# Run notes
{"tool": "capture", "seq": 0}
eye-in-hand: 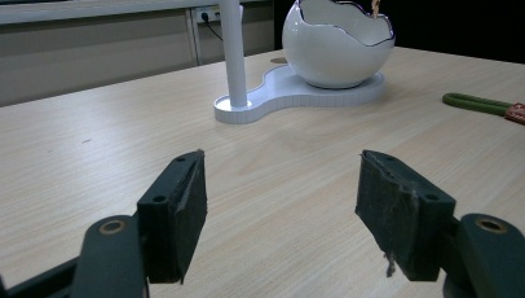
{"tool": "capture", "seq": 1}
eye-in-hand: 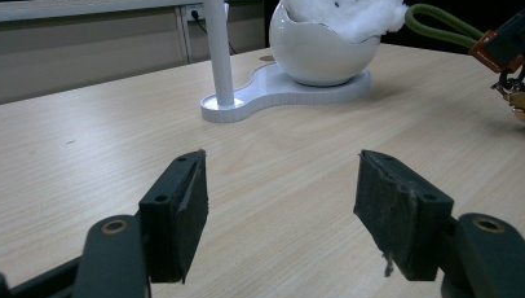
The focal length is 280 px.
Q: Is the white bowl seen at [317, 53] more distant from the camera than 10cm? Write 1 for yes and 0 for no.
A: 1
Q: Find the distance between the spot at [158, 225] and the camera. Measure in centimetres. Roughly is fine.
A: roughly 7cm
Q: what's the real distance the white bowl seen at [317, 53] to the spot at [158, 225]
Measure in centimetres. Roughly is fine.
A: roughly 28cm
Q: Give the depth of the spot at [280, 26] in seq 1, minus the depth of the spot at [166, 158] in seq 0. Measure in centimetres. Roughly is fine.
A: 7cm
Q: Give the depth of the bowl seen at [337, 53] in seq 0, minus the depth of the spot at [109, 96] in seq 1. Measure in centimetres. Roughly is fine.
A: -9cm
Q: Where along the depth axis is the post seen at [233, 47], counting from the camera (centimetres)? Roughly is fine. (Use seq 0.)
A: roughly 28cm
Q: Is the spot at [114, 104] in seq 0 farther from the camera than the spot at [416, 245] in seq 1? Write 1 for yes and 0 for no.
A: 1
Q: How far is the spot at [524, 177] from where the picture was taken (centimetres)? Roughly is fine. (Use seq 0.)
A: roughly 21cm
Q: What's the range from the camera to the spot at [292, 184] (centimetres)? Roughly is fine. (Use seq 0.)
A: roughly 21cm
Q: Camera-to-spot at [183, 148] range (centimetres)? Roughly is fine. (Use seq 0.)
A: roughly 27cm
